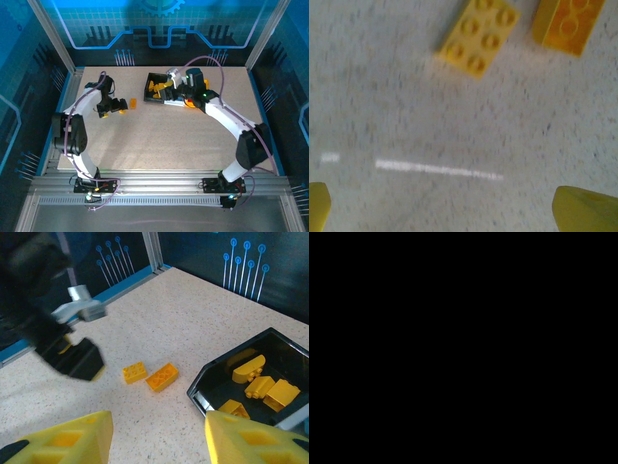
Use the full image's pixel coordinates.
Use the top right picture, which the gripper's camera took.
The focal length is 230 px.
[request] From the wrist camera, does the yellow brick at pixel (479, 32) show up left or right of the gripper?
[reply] Right.
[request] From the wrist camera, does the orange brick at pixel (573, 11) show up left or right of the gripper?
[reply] Right.
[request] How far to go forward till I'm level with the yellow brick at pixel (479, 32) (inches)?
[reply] About 2.9 in.
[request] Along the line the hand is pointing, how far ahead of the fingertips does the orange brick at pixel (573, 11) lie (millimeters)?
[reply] About 86 mm.
